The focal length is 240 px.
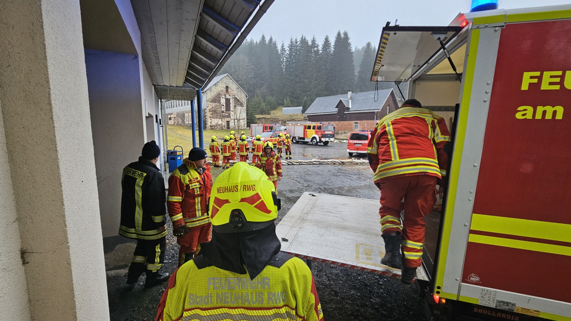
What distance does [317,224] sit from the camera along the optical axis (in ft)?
11.8

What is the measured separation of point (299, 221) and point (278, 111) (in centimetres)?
5684

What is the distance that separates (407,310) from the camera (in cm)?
294

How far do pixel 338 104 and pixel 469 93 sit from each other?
41582 mm

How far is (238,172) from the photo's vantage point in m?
1.16

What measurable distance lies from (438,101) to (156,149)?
5.00 meters

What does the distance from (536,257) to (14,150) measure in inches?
127

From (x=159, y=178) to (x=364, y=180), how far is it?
8.75m

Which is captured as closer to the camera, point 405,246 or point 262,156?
point 405,246

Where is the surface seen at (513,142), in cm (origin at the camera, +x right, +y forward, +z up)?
(165, 173, 13)

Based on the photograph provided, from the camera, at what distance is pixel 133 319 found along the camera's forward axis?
8.87ft

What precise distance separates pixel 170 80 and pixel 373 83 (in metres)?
55.0

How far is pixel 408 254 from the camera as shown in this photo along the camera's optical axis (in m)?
2.23

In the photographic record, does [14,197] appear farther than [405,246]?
No

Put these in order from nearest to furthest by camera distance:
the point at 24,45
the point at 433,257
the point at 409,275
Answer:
the point at 24,45
the point at 409,275
the point at 433,257

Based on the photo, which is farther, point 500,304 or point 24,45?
point 500,304

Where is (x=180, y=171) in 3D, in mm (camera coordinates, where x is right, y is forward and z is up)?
(-1433, 3248, -146)

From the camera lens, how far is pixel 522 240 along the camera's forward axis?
69.4 inches

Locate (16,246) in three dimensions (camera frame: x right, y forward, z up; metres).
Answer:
(-1.22, 1.08, -0.39)

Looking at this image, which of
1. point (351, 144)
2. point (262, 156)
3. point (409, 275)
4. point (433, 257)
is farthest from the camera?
point (351, 144)

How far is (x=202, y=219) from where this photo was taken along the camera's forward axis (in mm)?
3355

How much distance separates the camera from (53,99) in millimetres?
1142

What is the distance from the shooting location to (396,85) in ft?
16.3
